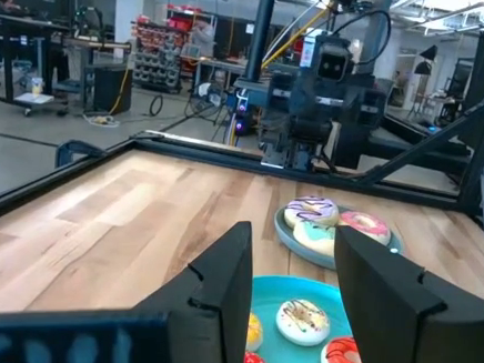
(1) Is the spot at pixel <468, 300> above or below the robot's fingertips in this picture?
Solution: Below.
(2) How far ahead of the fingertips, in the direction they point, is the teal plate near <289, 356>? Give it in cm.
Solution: Roughly 13.0 centimeters.
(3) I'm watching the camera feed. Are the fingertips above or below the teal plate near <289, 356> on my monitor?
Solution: Above.
